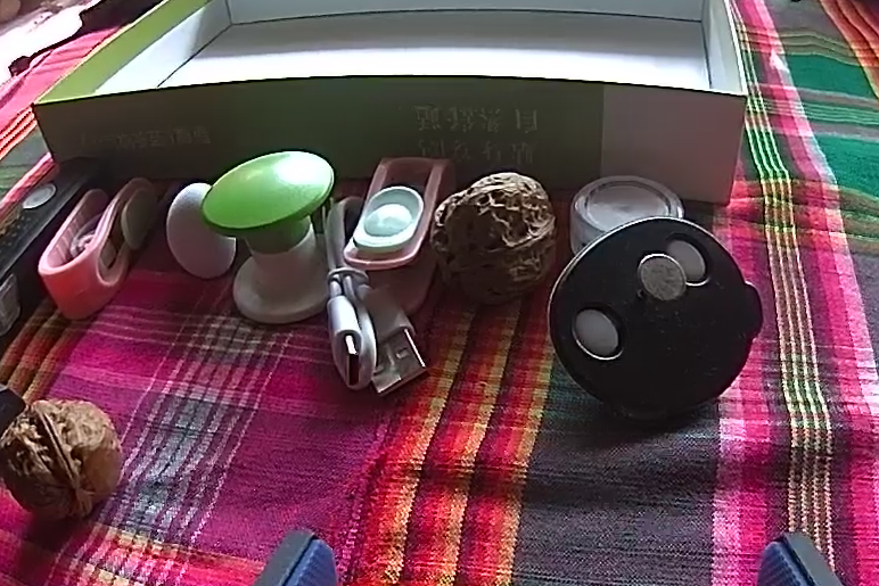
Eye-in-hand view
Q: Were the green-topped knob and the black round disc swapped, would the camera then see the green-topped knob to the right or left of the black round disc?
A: right
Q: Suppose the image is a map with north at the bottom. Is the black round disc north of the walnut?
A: no
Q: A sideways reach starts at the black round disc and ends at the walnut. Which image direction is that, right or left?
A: left
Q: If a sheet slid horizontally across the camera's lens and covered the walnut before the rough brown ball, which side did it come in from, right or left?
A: left
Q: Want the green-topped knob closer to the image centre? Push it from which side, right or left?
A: left
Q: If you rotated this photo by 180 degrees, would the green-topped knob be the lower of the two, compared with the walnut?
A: yes
